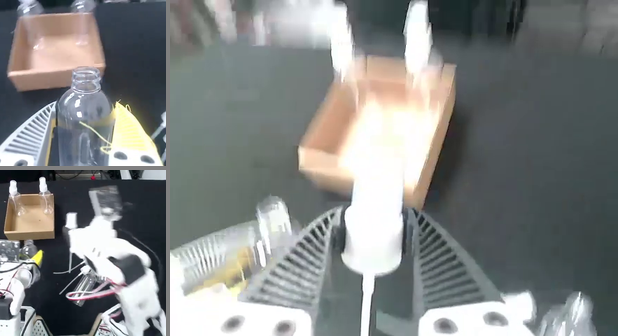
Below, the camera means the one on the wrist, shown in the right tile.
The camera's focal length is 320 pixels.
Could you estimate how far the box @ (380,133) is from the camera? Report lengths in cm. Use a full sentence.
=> In this image, the depth of the box @ (380,133) is roughly 42.4cm.
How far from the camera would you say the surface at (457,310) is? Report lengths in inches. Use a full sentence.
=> In this image, the depth of the surface at (457,310) is roughly 3.0in.
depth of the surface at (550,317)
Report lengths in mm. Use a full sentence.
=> The surface at (550,317) appears at a camera distance of 279mm.
